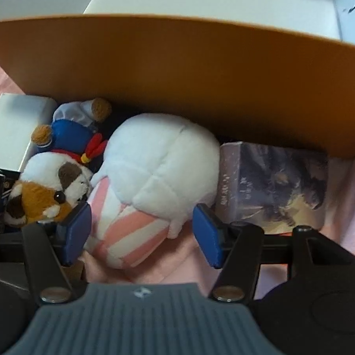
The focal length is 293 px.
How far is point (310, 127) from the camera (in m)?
0.170
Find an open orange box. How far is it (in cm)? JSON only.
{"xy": [198, 70], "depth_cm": 15.5}
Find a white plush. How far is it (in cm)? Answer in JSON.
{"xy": [159, 170], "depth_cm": 16.5}
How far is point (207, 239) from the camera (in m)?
0.110
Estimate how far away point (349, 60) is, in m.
0.110
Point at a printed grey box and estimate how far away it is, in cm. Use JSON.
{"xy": [273, 189], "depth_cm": 17.0}
